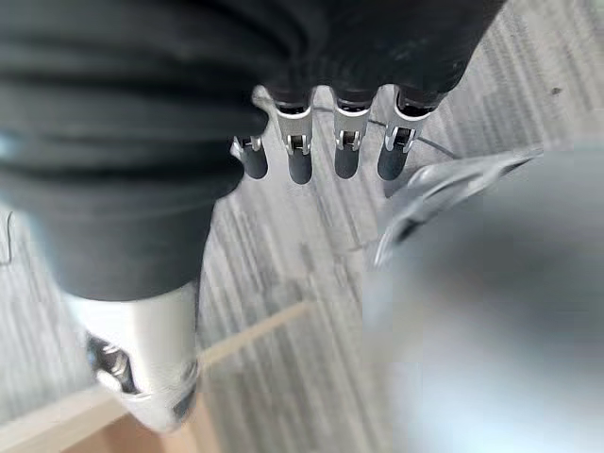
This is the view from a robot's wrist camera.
The point at (50, 141) — depth in mm?
Answer:
42 mm
does the camera sit more than 800 mm from the point at (474, 76)
Answer:
no
i need the depth for the point at (288, 242)
(in mm)
Answer:
685 mm
Give me the direct distance from the point at (288, 242) to the point at (474, 76). (in mm)
Answer:
472 mm
Which of the point at (491, 89) and the point at (493, 435) is at the greater distance from the camera?
Answer:
the point at (491, 89)
